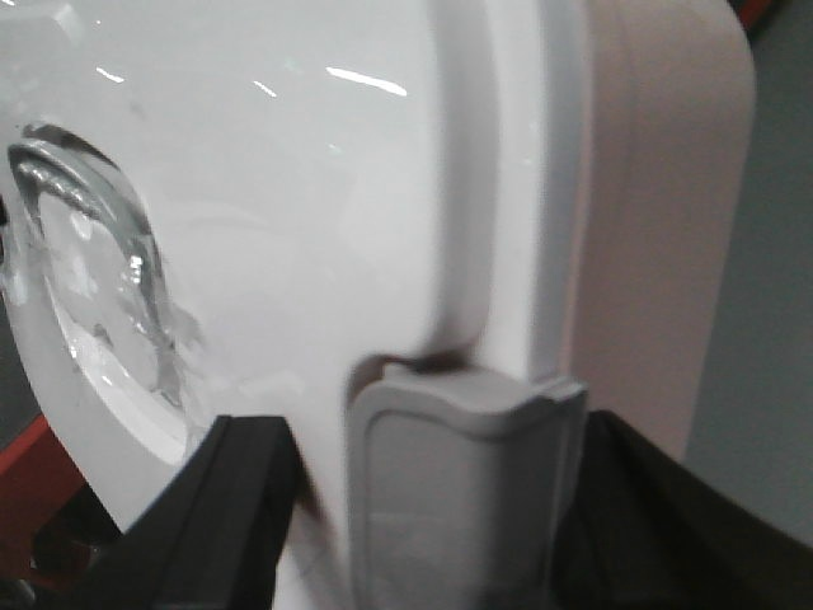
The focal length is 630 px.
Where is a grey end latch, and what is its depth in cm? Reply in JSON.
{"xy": [464, 456], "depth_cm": 7.9}
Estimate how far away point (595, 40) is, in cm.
7.9
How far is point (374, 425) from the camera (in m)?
0.089
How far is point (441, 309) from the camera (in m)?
0.086
